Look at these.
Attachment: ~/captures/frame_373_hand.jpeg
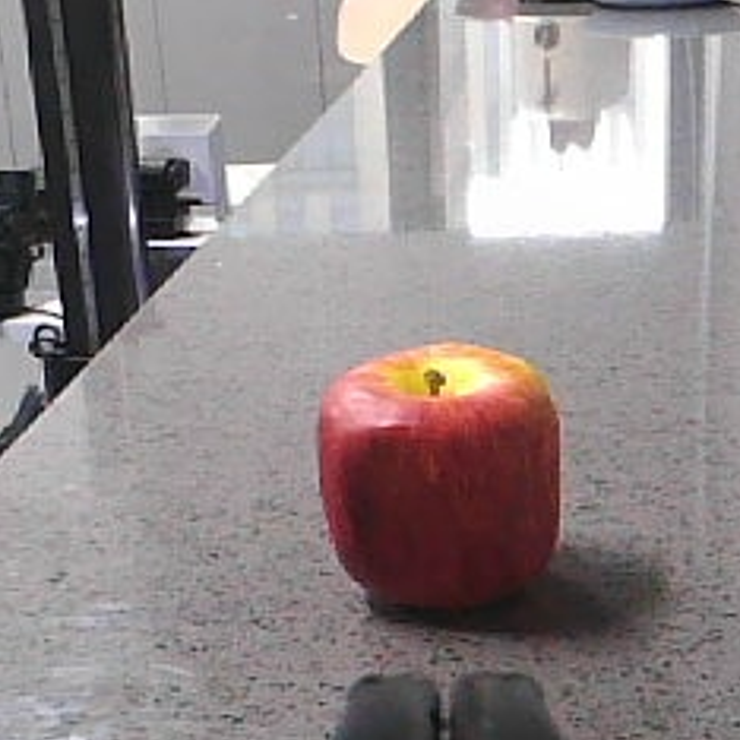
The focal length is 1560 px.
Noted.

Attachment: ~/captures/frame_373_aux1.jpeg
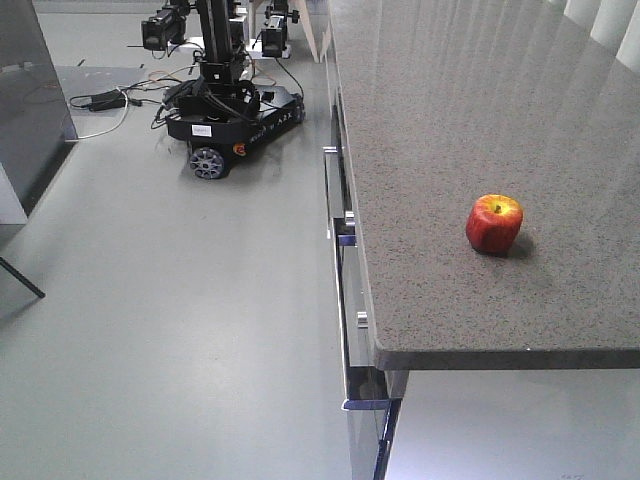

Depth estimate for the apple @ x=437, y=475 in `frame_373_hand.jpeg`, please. Around 40.6 centimetres
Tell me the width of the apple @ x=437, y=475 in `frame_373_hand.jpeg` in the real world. Around 6.5 centimetres
